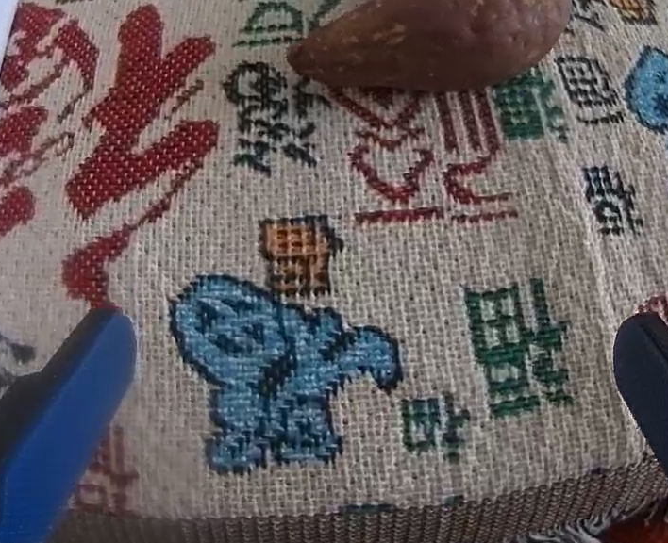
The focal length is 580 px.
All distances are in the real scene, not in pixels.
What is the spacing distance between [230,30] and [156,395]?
0.124 m

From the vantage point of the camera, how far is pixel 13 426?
3.00 inches

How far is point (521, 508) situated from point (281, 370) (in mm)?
76

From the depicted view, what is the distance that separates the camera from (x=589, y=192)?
0.169m

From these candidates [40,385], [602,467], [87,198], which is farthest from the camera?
[87,198]

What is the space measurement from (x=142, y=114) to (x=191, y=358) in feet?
0.266

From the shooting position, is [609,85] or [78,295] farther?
[609,85]

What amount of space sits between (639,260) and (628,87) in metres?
0.067

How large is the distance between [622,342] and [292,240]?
0.308 ft

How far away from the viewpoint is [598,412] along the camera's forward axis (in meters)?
0.149

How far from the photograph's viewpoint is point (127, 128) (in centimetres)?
17.7

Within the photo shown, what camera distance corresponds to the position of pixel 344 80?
0.548 ft

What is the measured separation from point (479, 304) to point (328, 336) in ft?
0.140

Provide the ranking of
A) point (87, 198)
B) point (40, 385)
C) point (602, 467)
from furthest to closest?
point (87, 198) > point (602, 467) > point (40, 385)

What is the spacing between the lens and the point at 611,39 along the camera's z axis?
0.188 meters

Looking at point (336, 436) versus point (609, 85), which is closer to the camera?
point (336, 436)

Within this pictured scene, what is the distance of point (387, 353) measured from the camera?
156mm

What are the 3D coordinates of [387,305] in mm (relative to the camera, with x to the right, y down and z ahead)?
(14, 10, 160)

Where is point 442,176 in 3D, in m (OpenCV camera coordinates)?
(0.033, -0.028, 0.172)

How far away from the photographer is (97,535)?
145mm

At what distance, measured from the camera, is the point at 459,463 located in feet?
0.481

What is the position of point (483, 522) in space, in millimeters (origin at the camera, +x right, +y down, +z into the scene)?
(39, 72, 148)

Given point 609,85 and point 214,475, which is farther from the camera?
point 609,85
